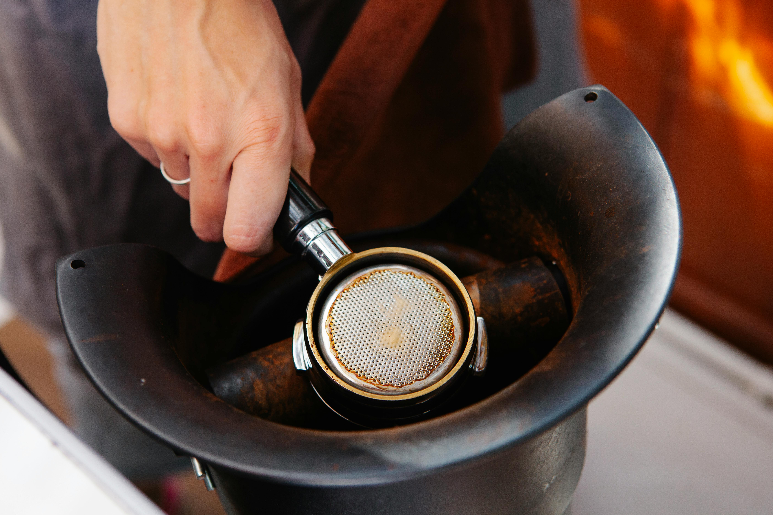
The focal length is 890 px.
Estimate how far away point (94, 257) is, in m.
0.36
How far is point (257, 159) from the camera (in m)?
0.40
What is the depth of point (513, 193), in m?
0.42
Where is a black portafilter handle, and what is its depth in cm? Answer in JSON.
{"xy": [308, 227], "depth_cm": 39.5}
